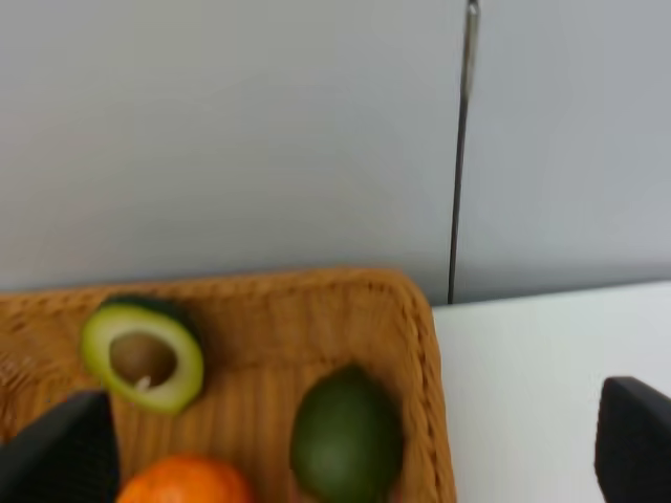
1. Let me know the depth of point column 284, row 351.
Estimated at 41.8 centimetres.
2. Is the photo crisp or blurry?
The photo is somewhat blurry, with soft edges on the objects.
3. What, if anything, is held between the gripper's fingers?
Nothing
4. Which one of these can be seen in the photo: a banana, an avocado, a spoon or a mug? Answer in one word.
Avocado
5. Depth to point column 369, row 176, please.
I'd estimate 35.4 centimetres.
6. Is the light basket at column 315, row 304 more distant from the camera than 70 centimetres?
no
